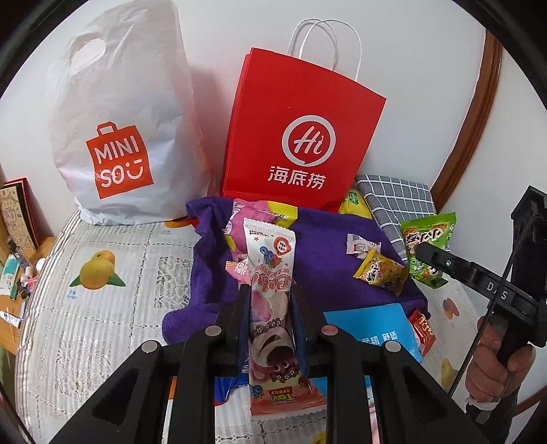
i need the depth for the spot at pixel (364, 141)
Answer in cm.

29.9 cm

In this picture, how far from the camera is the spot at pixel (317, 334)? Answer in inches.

2.9 in

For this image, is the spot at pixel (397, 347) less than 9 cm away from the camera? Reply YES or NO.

YES

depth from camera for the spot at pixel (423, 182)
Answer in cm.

53.7 cm

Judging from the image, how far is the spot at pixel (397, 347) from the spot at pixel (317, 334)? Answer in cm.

3.3 cm

